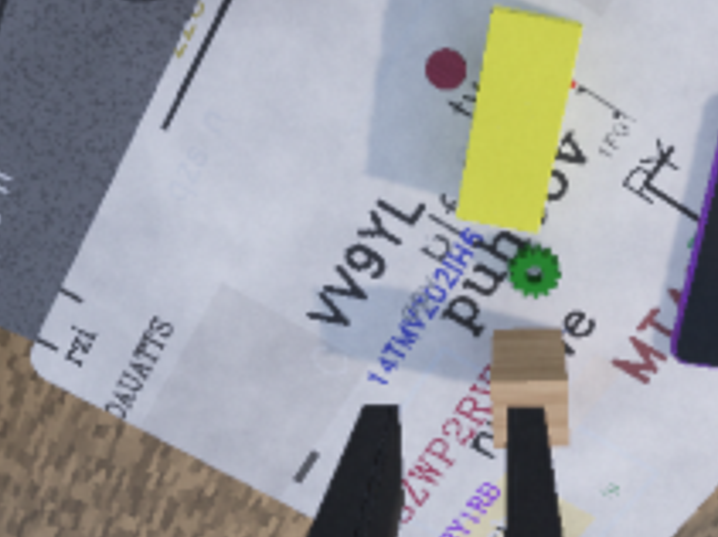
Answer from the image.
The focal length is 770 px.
Question: Give me the range from the camera to the spot at (35,202).
A) 1.586 meters
B) 0.859 meters
C) 0.465 meters
D) 0.252 meters
Answer: C)

Question: More than 0.2 meters between the camera and the block at (518,117)?
A) No
B) Yes
Answer: B)

Question: Next, the distance between the gear at (542,276) and the block at (518,117).
A) 0.048 meters
B) 0.095 meters
C) 0.024 meters
D) 0.012 meters
Answer: B)

